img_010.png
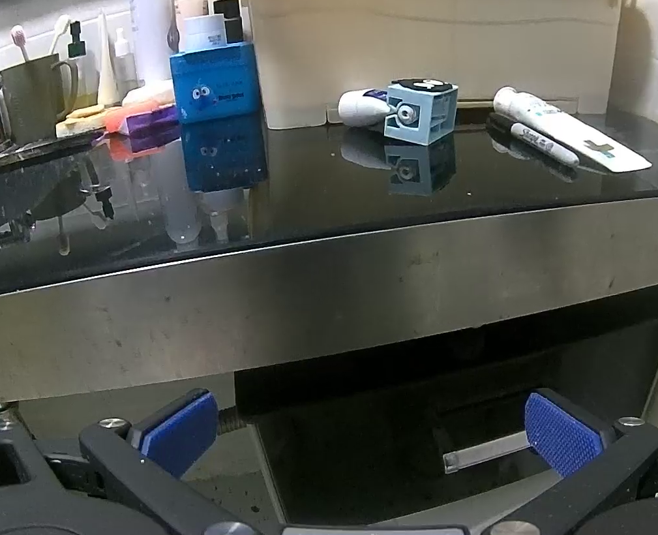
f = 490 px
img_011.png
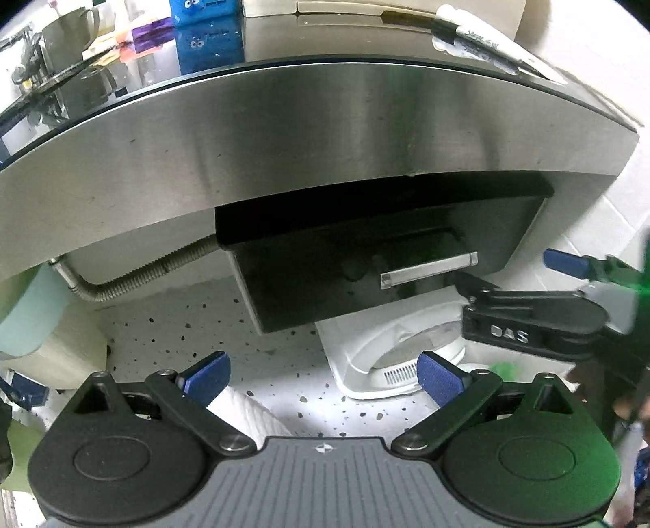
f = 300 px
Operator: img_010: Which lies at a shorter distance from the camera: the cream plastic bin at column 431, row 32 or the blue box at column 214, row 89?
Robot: cream plastic bin
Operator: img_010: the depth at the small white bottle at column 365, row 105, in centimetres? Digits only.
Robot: 37.5
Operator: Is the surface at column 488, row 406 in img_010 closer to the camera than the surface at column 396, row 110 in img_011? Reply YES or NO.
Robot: NO
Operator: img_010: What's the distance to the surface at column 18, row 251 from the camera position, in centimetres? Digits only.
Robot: 24.6
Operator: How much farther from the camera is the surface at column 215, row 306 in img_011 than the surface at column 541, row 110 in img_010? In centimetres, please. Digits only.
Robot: 54.3
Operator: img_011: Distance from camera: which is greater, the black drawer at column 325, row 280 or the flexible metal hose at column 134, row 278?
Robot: flexible metal hose
